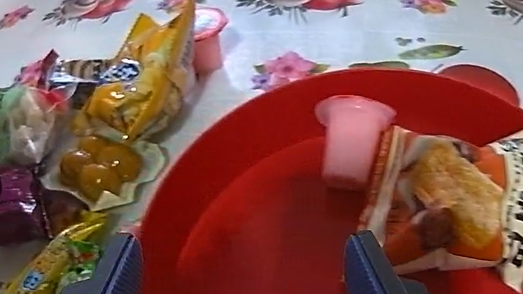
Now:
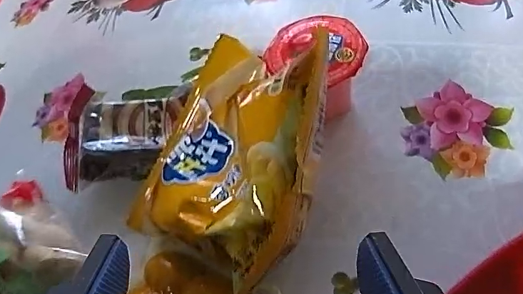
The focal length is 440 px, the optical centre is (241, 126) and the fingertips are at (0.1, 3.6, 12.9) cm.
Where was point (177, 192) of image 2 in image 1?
[103, 89]
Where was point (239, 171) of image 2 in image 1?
[140, 77]
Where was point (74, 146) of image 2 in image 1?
[43, 83]
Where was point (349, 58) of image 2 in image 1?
[215, 26]
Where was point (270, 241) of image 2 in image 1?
[149, 105]
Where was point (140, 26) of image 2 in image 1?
[94, 28]
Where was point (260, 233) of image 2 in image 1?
[145, 102]
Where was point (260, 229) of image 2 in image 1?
[144, 99]
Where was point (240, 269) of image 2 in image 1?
[133, 124]
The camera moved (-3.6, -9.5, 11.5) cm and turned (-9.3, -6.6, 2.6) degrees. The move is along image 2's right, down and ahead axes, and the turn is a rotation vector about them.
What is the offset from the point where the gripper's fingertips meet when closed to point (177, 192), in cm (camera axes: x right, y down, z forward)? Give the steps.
Same point in image 1: (103, 89)
Lens distortion: small
Corrected for the turn = (103, 89) rotated by (9.3, 6.6, -2.6) degrees = (151, 23)
Parallax in y = 23 − 192 = -169 px
Pixels from centre = 23 − 126 = -103 px
Depth = (focal length × move down − pixels from centre × move ahead) ÷ parallax = (440 × (-9.5) − (-103) × 11.5) ÷ (-169) = (-4180 − (-1184.5)) ÷ (-169) = -2995.5 ÷ (-169) = 17.7 cm
Right of the camera = (x − centre x) × depth ÷ focal length = (177 − 241) × 17.7 ÷ 440 = -2.6 cm
Down from the camera = (y − centre y) × depth ÷ focal length = (192 − 126) × 17.7 ÷ 440 = 2.7 cm
Offset = (right, down, depth) − fingertips = (-2.6, 2.7, 17.7) − (0.1, 3.6, 12.9) = (-2.7, -0.9, 4.8) cm
Between the fingers? no
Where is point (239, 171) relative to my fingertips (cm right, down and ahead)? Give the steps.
Same point in image 1: (140, 77)
Lens distortion: small
Corrected for the turn = (140, 77) rotated by (9.3, 6.6, -2.6) degrees = (186, 8)
Parallax in y = 8 − 171 = -163 px
Pixels from centre = 8 − 126 = -118 px
Depth = (focal length × move down − pixels from centre × move ahead) ÷ parallax = (440 × (-9.5) − (-118) × 11.5) ÷ (-163) = (-4180 − (-1357)) ÷ (-163) = -2823 ÷ (-163) = 17.3 cm
Right of the camera = (x − centre x) × depth ÷ focal length = (239 − 241) × 17.3 ÷ 440 = -0.1 cm
Down from the camera = (y − centre y) × depth ÷ focal length = (171 − 126) × 17.3 ÷ 440 = 1.8 cm
Offset = (right, down, depth) − fingertips = (-0.1, 1.8, 17.3) − (0.1, 3.6, 12.9) = (-0.2, -1.8, 4.4) cm
Between the fingers? no
